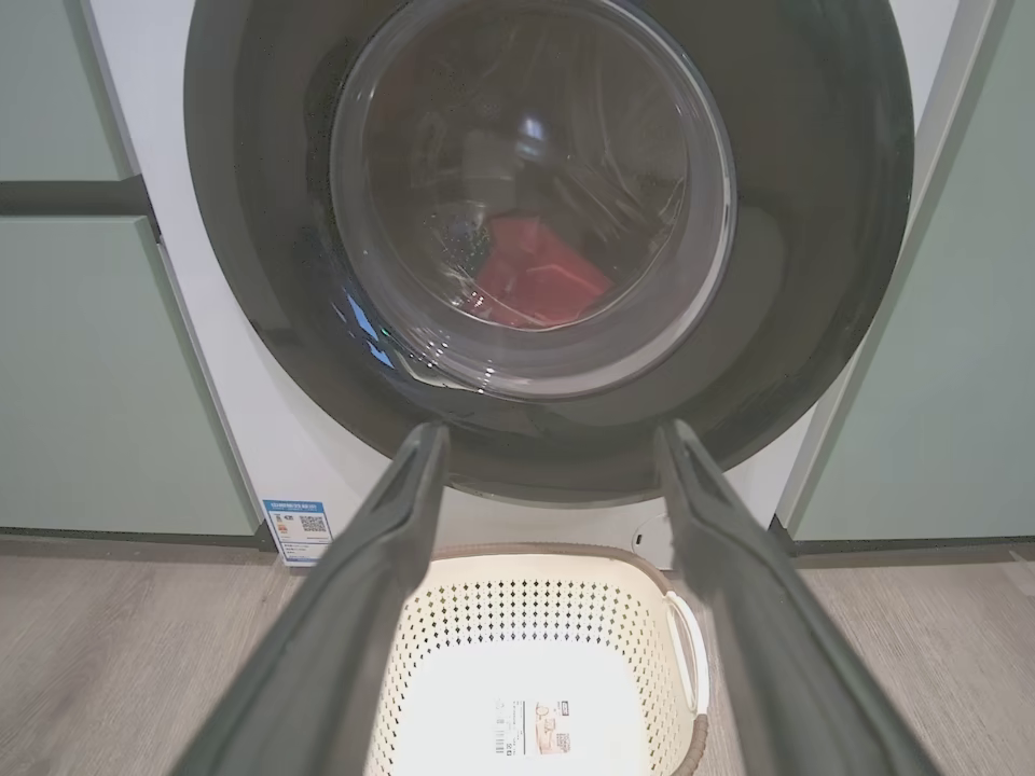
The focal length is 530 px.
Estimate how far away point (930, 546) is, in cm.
69.8
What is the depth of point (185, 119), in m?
0.337
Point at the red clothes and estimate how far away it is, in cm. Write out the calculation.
Location: (537, 274)
Edges: (491, 249), (576, 319)
Apparent size = √((576 - 491)² + (319 - 249)²) = 110 px
True size ≈ 10.0 cm
Distance from the camera = focal length × true size / apparent size = 530 × 10.0 / 110 = 48.2 cm
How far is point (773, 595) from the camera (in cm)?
6.6
